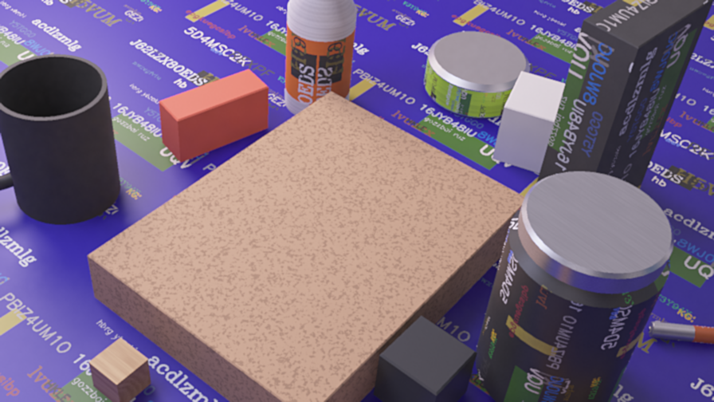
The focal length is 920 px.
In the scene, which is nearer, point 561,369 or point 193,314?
point 561,369

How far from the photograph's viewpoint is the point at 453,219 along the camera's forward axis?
1.992 feet

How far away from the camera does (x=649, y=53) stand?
0.558 m

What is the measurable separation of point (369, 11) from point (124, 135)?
0.280 meters

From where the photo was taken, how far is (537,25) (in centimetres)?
87.1

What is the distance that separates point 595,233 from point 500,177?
0.772 ft

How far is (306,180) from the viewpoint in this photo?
2.047 feet

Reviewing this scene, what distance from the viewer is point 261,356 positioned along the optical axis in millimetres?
514

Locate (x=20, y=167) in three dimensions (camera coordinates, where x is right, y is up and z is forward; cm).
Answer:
(-22.1, 2.2, 60.1)

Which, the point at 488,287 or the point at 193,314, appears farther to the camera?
the point at 488,287

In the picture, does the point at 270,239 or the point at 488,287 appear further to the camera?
the point at 488,287

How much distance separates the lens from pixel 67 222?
0.630m

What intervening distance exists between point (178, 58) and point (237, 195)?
0.740ft

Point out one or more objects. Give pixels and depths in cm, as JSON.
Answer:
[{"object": "box", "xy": [622, 87], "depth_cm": 56.1}, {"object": "cube", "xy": [527, 121], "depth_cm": 68.5}, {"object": "battery", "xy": [681, 332], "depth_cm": 59.2}]

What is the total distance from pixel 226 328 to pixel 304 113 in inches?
8.17

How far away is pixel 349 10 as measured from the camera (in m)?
0.685

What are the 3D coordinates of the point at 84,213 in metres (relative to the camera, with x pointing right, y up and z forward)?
(-0.187, -0.009, 0.631)

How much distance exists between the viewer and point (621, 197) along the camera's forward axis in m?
0.494
